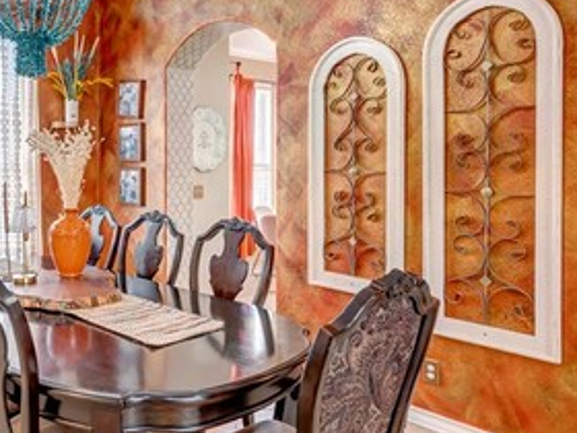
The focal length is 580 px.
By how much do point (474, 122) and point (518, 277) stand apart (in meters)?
0.75

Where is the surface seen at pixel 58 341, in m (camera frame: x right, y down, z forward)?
(-0.79, 0.43, 1.88)

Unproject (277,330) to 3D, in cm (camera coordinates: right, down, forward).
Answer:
(-6, 41, 218)

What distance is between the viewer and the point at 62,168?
2399mm

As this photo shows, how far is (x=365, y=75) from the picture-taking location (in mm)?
3408

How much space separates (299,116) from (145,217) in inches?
47.6

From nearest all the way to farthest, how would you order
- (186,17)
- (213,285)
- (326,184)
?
(213,285), (326,184), (186,17)

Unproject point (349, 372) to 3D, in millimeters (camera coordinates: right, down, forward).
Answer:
(122, 357, 1437)

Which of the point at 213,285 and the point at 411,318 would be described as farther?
the point at 213,285

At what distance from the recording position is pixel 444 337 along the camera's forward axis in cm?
326

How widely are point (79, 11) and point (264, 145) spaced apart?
5.68 m

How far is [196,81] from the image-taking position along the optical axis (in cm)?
475

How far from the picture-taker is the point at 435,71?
10.3ft

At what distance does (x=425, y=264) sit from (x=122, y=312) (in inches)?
66.4

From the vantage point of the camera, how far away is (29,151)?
4396mm

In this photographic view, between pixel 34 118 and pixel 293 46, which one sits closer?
pixel 293 46

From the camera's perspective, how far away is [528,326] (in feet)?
9.86

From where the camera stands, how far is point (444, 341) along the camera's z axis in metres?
3.27

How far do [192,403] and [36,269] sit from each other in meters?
1.61

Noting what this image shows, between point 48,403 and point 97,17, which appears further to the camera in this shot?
point 97,17

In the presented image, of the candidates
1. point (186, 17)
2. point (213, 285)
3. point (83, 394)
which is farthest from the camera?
point (186, 17)

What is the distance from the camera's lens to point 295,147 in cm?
376

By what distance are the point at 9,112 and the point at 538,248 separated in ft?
12.0
